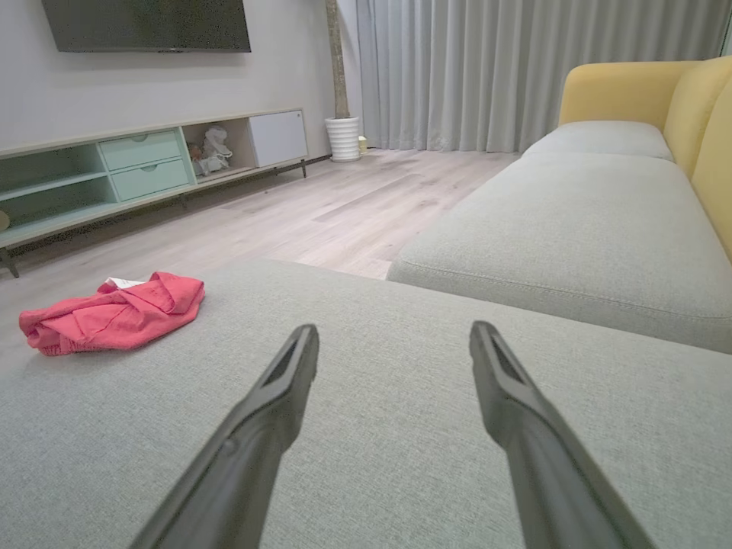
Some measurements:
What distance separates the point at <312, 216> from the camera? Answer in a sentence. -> Looking through the camera, the point at <312, 216> is about 2.15 m away.
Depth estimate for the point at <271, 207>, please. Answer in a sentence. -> The scene depth at the point at <271, 207> is 2.39 m.
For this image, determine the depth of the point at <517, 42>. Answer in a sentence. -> The distance from the camera to the point at <517, 42> is 3.23 m.
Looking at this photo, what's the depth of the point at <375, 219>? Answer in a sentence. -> The camera sees the point at <375, 219> at a depth of 2.01 m.
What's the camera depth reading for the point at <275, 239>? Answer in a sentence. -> The camera is separated from the point at <275, 239> by 1.86 m.
